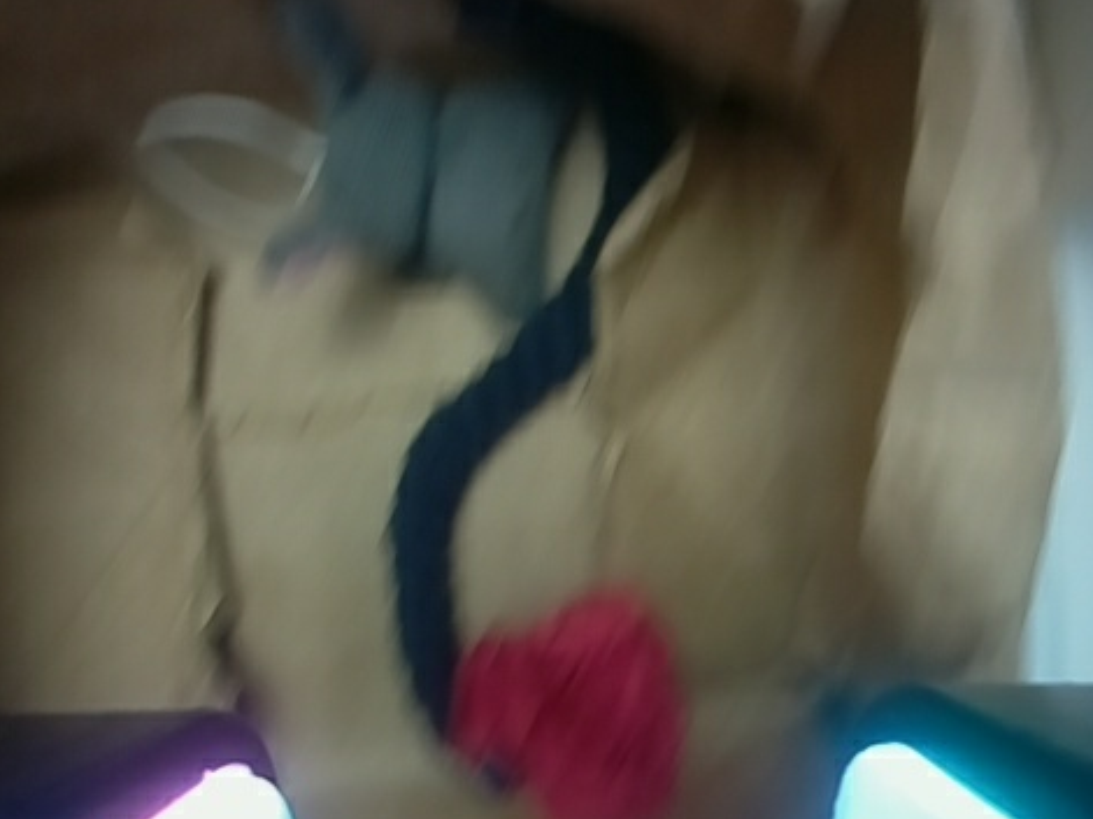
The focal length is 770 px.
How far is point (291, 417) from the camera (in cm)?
19.9
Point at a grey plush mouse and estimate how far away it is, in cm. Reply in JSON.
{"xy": [440, 164], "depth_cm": 16.6}
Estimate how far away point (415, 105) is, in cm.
16.3
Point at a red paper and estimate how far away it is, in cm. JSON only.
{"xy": [570, 701], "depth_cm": 17.3}
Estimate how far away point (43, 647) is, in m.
0.195
